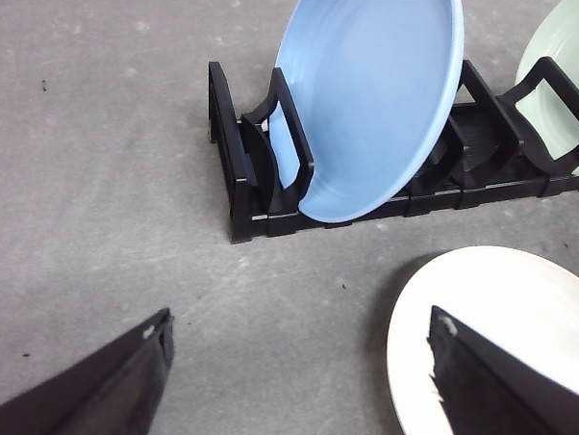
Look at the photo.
Distance of the spot at x=544, y=31 from camera < 100 cm?
Yes
Which is the more faraway one, the spot at x=537, y=53 or the spot at x=575, y=330?
The spot at x=537, y=53, by depth.
How far away from the viewer does the white plate located at x=491, y=283 sit?
Around 34.8 cm.
Judge whether the spot at x=508, y=44 lies more than 30 cm away from the camera.
Yes
How far does the white plate located at x=491, y=283 sit from the spot at x=544, y=31?
Looks like 27.8 cm.
